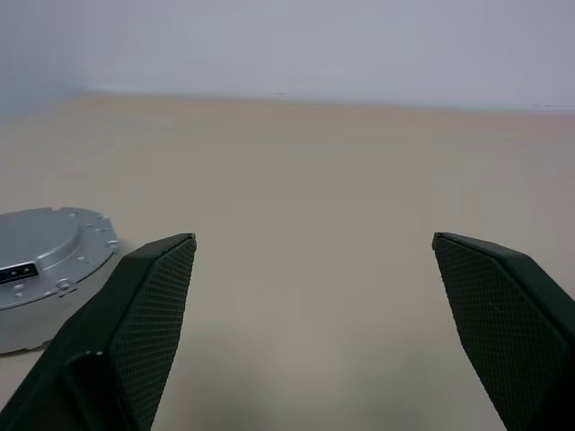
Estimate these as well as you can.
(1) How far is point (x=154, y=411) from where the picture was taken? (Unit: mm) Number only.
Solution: 70
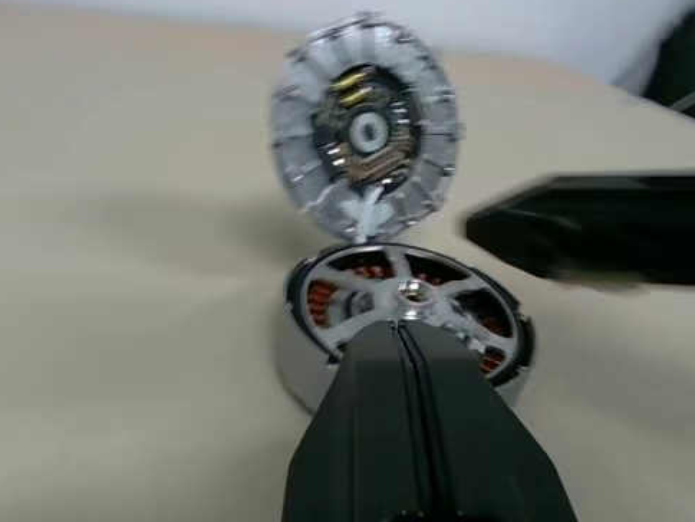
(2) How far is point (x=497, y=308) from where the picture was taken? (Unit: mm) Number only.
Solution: 215
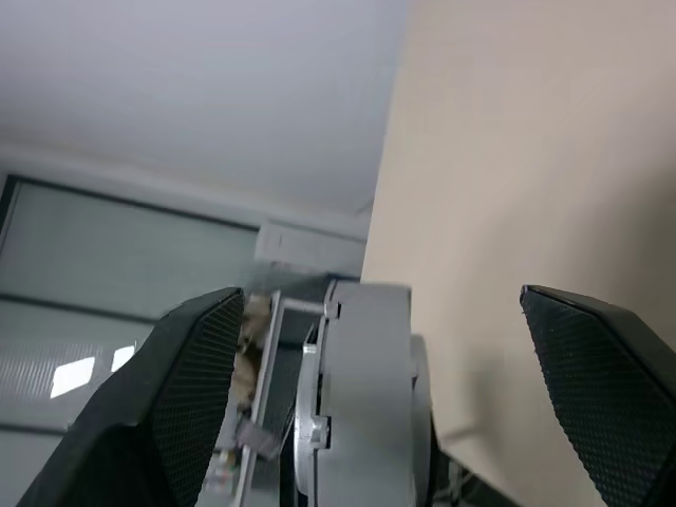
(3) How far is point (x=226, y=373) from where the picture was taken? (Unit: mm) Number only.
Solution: 87
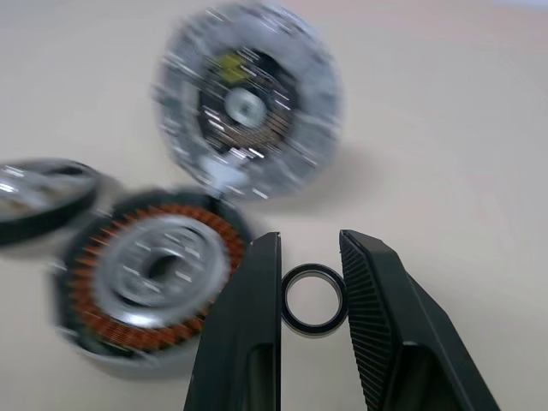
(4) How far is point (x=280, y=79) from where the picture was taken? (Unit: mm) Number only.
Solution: 155
